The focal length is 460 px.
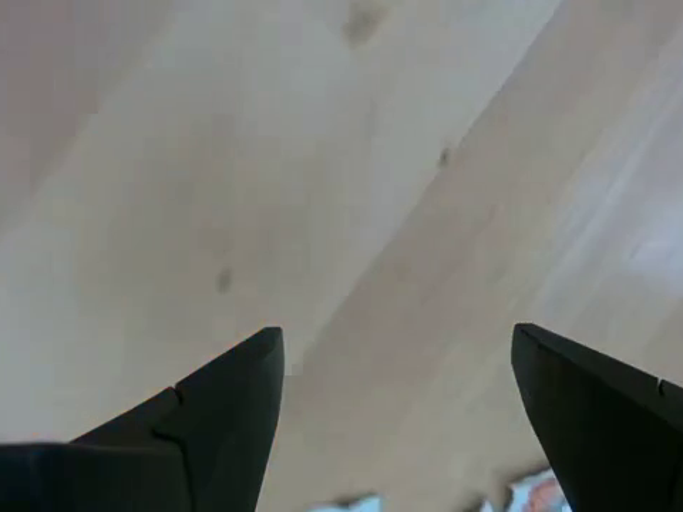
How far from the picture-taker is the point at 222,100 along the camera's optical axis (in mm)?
136

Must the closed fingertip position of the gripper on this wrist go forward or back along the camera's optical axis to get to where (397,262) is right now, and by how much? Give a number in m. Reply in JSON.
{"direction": "forward", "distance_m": 0.053}

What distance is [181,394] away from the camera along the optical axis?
0.234ft

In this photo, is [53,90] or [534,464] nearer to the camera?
[53,90]

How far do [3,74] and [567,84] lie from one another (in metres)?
0.179

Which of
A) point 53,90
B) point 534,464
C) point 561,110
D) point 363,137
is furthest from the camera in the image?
point 534,464

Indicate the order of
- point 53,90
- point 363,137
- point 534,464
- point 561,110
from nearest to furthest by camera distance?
point 53,90 → point 363,137 → point 561,110 → point 534,464

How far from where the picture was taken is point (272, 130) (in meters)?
0.141

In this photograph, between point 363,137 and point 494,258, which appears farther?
point 494,258

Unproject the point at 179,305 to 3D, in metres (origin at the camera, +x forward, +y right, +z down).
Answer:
(0.142, -0.050, 0.015)

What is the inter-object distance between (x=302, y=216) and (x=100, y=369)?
7.6 centimetres

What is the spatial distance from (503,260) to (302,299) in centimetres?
7.9

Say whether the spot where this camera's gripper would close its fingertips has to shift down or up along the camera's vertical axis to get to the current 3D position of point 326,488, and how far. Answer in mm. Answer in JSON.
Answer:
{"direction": "down", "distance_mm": 66}

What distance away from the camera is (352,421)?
168 mm

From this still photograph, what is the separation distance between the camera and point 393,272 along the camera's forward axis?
0.162 m

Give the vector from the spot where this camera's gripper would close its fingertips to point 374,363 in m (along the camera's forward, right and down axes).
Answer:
(0.057, -0.001, 0.019)

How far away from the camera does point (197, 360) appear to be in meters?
0.147

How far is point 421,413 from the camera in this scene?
17.7 centimetres

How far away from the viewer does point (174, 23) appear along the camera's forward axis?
0.128 metres

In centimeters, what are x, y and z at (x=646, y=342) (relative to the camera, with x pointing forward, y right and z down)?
(20.7, 14.1, 4.0)

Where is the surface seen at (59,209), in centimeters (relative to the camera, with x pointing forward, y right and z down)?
(12.8, -7.8, -1.3)

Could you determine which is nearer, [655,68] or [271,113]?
[271,113]

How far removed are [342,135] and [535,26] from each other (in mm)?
82

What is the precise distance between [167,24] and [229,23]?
0.056ft

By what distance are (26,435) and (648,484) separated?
15.5 cm

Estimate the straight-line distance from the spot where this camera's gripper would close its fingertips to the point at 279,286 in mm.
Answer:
54

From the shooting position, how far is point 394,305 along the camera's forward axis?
16.4 cm
